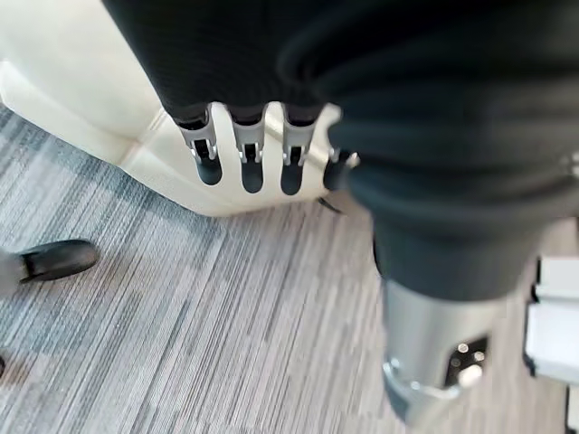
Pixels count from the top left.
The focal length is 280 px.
- What depth would a depth sensor at the camera report for the spot at (204, 17) in centimeters?
- 6.0 cm.
- Now find how far the spot at (427, 404) is from the spot at (288, 189). [centimeters]
- 15.2 cm.
- Quick one: the spot at (148, 232) or the spot at (427, 404), which is farther out from the camera?
- The spot at (148, 232).
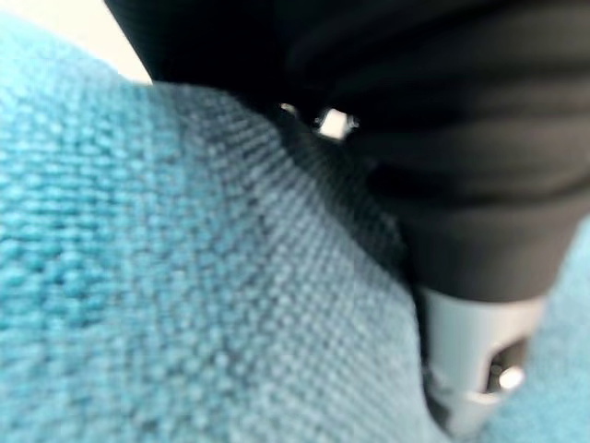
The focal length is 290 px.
- What depth would a depth sensor at the camera report for the spot at (442, 315) in centimeters?
- 6.9 cm.
- Now find how far the spot at (442, 315) is from the spot at (334, 317). [centimeters]
- 2.7 cm.
- Quick one: the spot at (319, 234) or the spot at (145, 413), which is farther out from the camera?
- The spot at (319, 234).
